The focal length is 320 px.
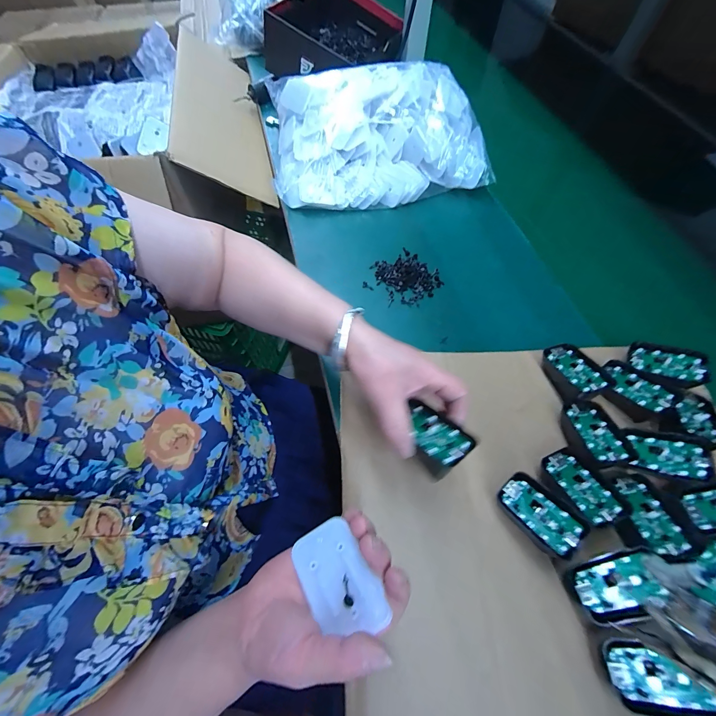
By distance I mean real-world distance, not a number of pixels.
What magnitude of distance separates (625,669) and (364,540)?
0.24 metres

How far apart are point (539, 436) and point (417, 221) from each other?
14.30 inches

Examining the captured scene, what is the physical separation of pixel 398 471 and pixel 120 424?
243 millimetres

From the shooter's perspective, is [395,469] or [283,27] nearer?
[395,469]

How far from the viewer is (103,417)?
19.5 centimetres

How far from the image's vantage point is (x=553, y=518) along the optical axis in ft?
0.93

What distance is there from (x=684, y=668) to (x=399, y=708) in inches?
8.36

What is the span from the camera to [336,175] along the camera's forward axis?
50.3cm

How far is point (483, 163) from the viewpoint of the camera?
502 millimetres

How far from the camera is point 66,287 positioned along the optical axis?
184 mm

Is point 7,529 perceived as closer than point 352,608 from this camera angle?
Yes

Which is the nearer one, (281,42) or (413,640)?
(413,640)

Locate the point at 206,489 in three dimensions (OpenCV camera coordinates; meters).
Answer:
(-0.124, 0.108, 0.263)

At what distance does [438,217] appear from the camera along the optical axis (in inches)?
20.58

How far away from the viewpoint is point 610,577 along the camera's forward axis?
26.7 cm

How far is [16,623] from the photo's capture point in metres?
0.16

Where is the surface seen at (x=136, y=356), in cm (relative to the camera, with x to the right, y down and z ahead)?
(-15.1, -0.1, 21.8)

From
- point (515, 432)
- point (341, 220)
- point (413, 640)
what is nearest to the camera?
point (413, 640)

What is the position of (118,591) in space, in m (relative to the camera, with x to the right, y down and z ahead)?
(-0.151, 0.147, 0.201)

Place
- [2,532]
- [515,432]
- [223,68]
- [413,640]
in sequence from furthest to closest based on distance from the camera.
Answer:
[223,68]
[515,432]
[413,640]
[2,532]

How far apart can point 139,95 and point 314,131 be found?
464mm

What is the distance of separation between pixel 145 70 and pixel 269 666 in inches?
42.45

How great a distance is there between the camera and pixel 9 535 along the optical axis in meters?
0.15
